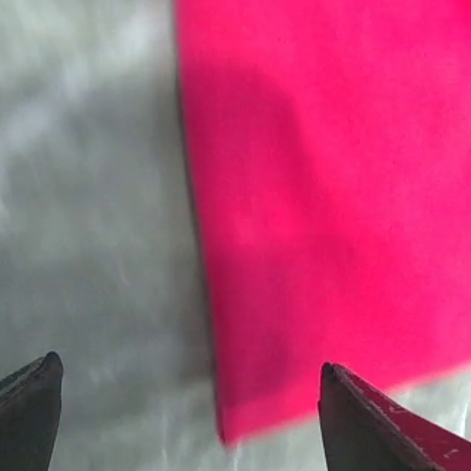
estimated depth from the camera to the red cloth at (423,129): 18.1 cm
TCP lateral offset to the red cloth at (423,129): 7.2 cm right
